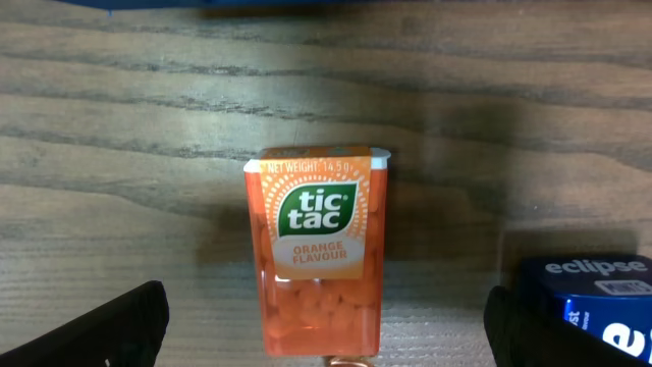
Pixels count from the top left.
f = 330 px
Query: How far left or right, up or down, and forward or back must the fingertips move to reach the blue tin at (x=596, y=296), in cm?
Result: Right: 7.2 cm / up: 1.1 cm / back: 0.2 cm.
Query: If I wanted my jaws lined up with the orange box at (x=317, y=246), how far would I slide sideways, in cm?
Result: Left: 0.1 cm.
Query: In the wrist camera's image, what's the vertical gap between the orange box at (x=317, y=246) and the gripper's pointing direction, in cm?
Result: Up: 2.0 cm.
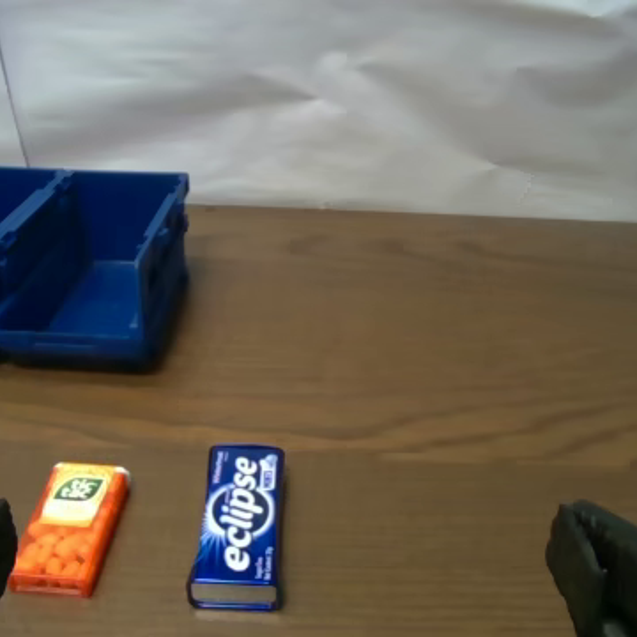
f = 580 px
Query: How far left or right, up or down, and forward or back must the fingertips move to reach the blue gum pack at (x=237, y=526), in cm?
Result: Left: 2.4 cm / down: 13.0 cm / forward: 11.2 cm.
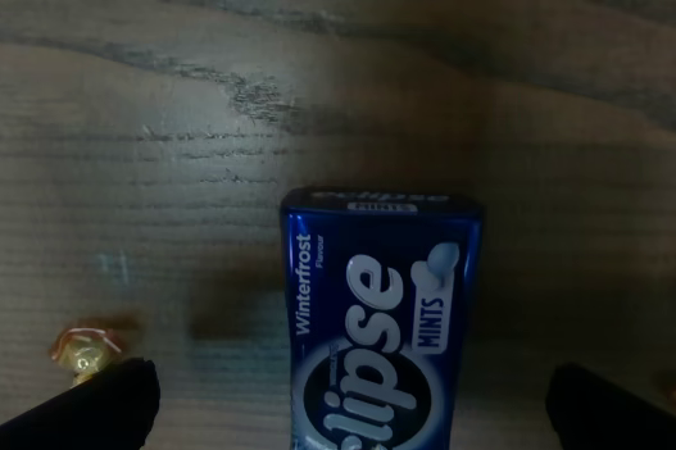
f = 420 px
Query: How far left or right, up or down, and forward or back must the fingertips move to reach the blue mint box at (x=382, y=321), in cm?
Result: Right: 0.5 cm / up: 2.2 cm / back: 1.0 cm.
